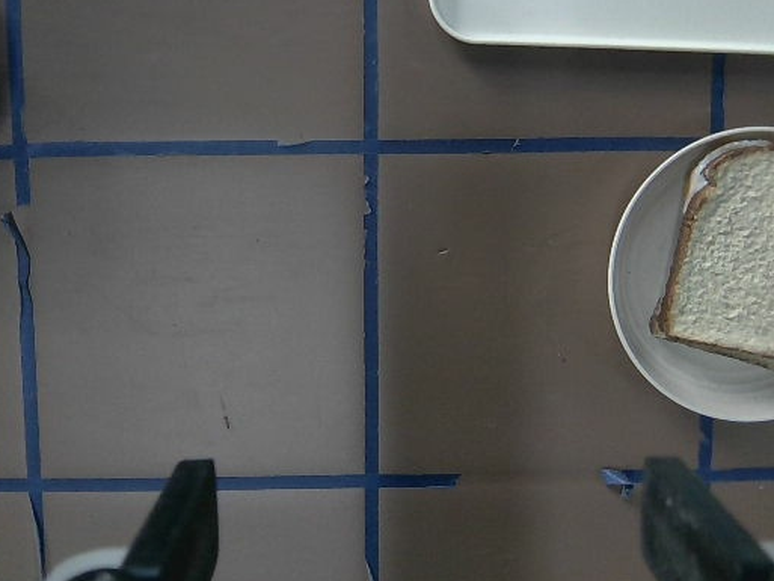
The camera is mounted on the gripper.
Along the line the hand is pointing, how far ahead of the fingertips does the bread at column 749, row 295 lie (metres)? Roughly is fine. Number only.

0.29

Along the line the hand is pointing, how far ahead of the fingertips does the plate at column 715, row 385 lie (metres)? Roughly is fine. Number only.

0.32

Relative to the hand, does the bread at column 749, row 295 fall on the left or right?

right

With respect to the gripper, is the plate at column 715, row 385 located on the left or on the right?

right

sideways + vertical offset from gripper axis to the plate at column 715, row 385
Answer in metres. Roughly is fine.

right: 0.23, down: 0.09

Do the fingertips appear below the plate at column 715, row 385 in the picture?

yes

